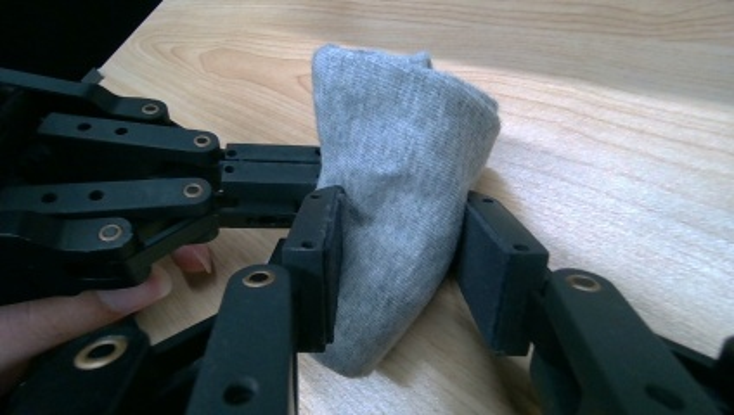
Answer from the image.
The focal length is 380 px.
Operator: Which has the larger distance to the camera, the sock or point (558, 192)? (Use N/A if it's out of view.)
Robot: point (558, 192)
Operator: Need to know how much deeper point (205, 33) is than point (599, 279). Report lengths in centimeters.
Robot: 22.9 cm
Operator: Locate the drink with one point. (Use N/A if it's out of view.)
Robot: N/A
